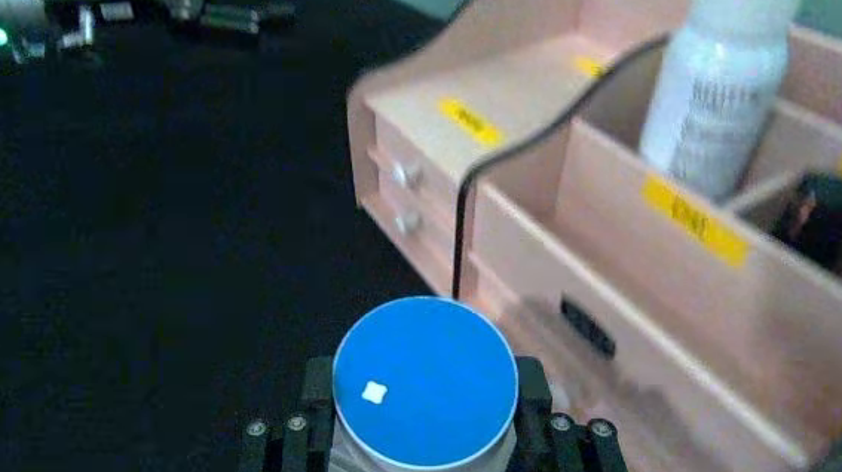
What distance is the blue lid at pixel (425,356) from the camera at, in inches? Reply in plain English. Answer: From the viewpoint of this photo, the blue lid at pixel (425,356) is 5.9in away.
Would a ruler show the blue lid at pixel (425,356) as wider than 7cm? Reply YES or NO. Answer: NO
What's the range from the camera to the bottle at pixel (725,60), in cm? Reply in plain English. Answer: The bottle at pixel (725,60) sits 21.8cm from the camera.
